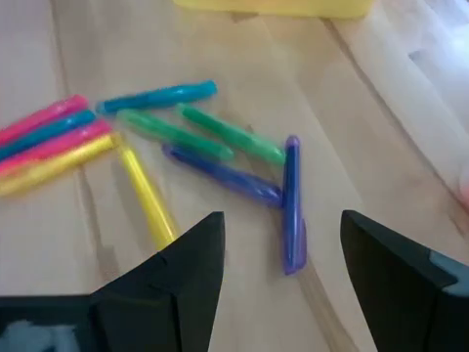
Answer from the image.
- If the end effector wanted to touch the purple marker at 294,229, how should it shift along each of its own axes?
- Reaching the purple marker at 294,229 means the fingers travel 10 millimetres to the right, 41 millimetres down and 68 millimetres forward.
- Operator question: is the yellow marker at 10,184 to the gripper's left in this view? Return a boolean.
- True
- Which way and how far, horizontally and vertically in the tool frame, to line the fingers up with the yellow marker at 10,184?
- The in-plane displacement from the gripper axis to the yellow marker at 10,184 amounts to 174 millimetres to the left and 24 millimetres down.
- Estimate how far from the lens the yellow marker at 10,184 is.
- From where the picture was taken, the yellow marker at 10,184 is about 207 millimetres away.
